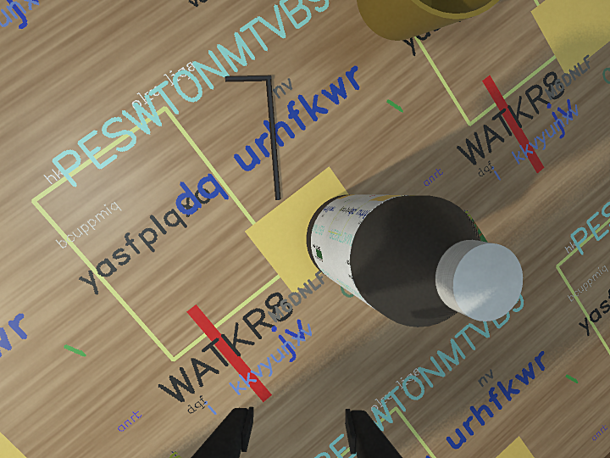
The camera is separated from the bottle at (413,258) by 19cm.
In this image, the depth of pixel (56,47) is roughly 28cm.
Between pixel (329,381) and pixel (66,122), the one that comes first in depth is pixel (66,122).
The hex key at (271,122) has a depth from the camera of 31cm.
